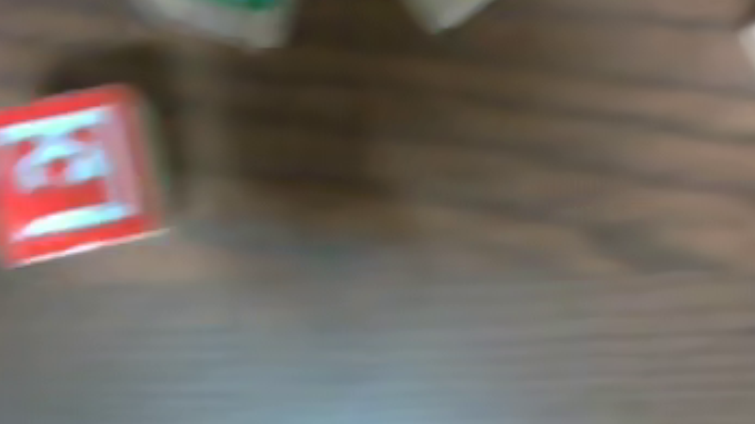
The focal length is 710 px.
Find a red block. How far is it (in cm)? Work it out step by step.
Pixel: (72, 175)
Endpoints: (52, 96), (88, 250)
Size in pixels = √((88 - 52)² + (250 - 96)²) = 158 px
Real size ≈ 3.1 cm
Distance = focal length × real size / size in pixels = 710 × 3.1 / 158 = 13.9 cm
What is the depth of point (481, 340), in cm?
18.2
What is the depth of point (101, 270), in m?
0.171
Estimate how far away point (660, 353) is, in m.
0.187
